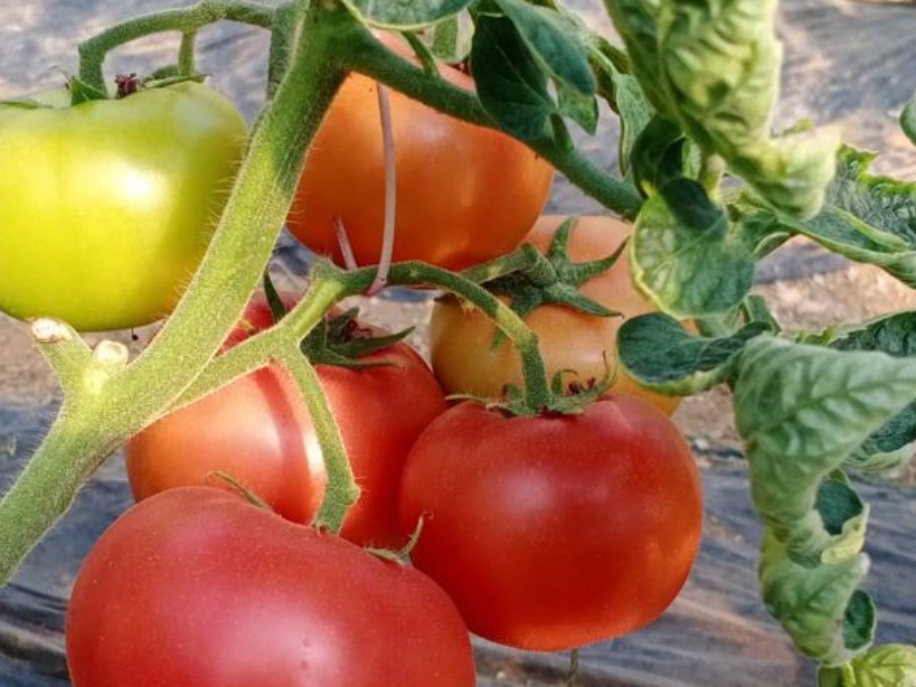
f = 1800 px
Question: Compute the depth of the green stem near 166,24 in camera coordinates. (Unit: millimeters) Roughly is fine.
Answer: 385 millimetres

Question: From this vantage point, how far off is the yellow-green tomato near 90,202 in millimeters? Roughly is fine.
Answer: 374 millimetres

